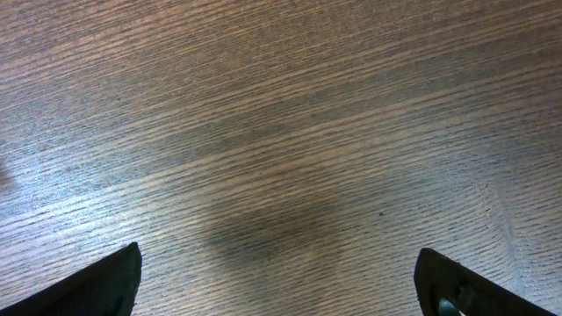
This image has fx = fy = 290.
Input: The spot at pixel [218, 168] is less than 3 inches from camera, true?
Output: no
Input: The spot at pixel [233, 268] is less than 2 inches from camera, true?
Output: no
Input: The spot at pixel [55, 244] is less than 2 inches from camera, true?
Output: no
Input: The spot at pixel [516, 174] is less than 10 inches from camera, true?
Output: yes
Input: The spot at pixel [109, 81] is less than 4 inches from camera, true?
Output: no
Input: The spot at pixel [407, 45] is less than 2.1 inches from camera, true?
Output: no
